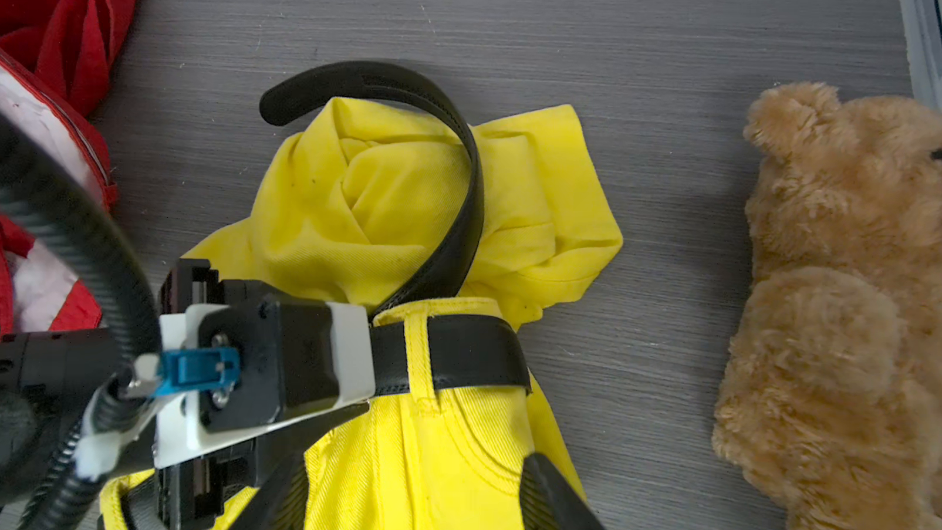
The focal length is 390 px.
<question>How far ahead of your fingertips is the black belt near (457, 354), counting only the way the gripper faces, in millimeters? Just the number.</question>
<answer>81</answer>
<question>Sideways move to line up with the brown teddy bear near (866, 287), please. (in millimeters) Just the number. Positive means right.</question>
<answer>215</answer>
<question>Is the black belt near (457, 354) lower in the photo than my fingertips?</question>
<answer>no</answer>
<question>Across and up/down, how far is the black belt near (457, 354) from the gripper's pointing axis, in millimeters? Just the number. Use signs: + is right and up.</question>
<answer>(15, -36)</answer>
